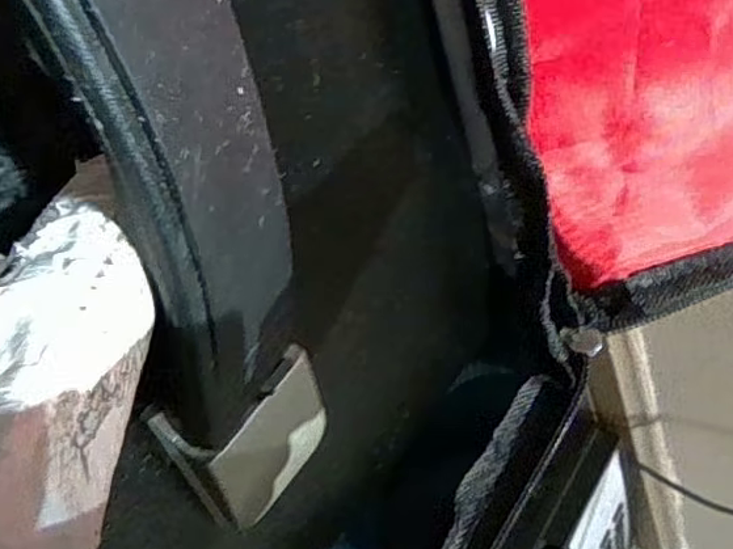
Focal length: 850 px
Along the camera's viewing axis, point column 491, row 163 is 19.1 centimetres out.
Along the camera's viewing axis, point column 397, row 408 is 20.4 centimetres out.
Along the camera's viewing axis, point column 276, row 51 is 14.5 centimetres out.
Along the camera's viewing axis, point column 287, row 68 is 14.8 centimetres out.
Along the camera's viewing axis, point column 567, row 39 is 19.2 centimetres out.
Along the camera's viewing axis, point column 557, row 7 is 18.8 centimetres out.
